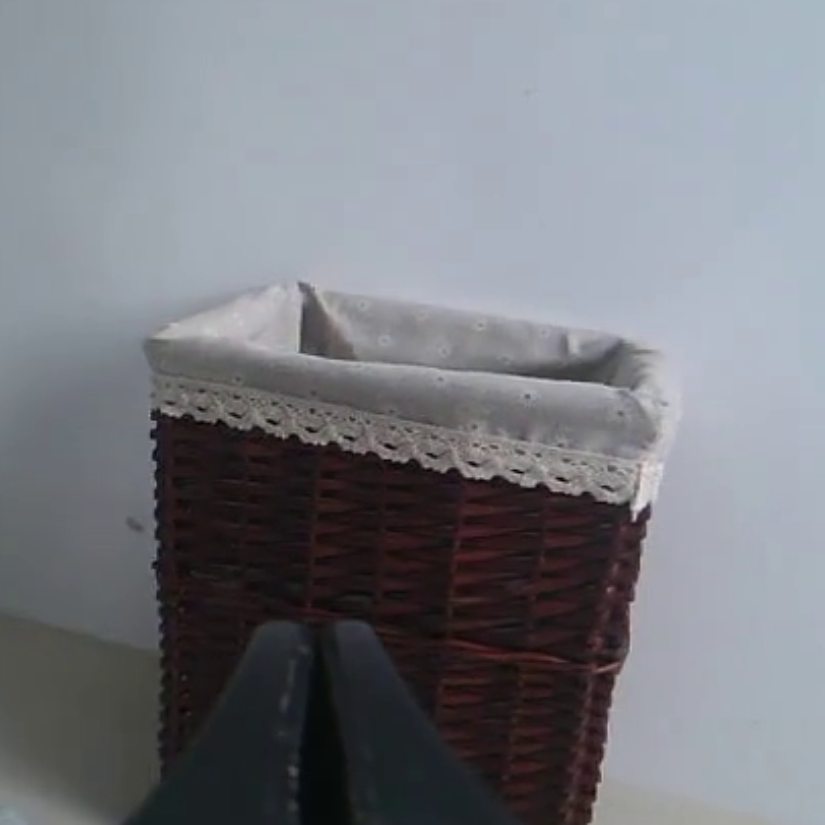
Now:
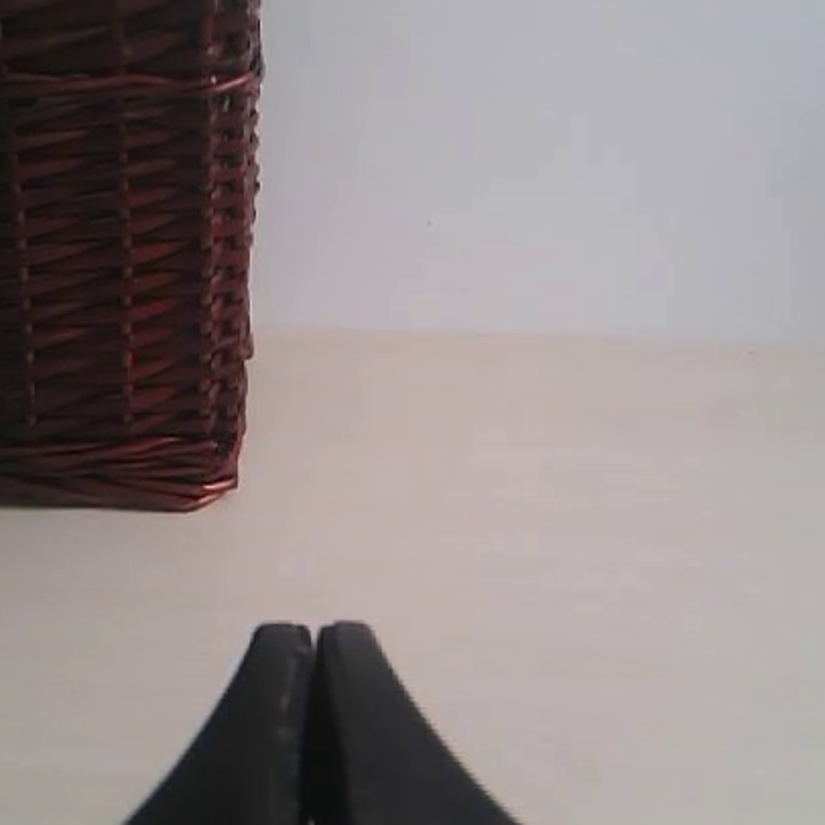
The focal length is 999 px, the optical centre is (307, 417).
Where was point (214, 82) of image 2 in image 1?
[594, 666]
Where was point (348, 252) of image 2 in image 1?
[679, 731]
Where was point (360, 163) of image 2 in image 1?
[698, 663]
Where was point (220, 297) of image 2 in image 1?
[574, 805]
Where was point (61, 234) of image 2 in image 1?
[463, 742]
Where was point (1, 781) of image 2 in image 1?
out of view
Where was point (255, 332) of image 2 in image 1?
hidden
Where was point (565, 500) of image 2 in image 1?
out of view
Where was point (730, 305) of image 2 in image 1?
out of view
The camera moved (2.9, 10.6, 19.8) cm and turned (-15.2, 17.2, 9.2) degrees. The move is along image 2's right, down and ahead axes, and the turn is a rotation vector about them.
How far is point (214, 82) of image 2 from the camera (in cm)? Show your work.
Match in image 1: (594, 666)
Lens distortion: small
Corrected for the turn = (594, 666) rotated by (15.2, -17.2, -9.2) degrees = (296, 368)
Shift in y = 368 - 82 = 286 px
Pixels from centre = 368 - 417 = -49 px
Depth = (focal length × move down - pixels from centre × move ahead) / shift = (999 × 10.6 - (-49) × 19.8) / 286 = (10589.4 - (-970.2)) / 286 = 11559.6 / 286 = 40.4 cm
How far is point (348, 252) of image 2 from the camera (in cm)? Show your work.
Match in image 1: (679, 731)
Lens distortion: small
Corrected for the turn = (679, 731) rotated by (15.2, -17.2, -9.2) degrees = (375, 411)
Shift in y = 411 - 252 = 159 px
Pixels from centre = 411 - 417 = -6 px
Depth = (focal length × move down - pixels from centre × move ahead) / shift = (999 × 10.6 - (-6) × 19.8) / 159 = (10589.4 - (-118.8)) / 159 = 10708.2 / 159 = 67.3 cm
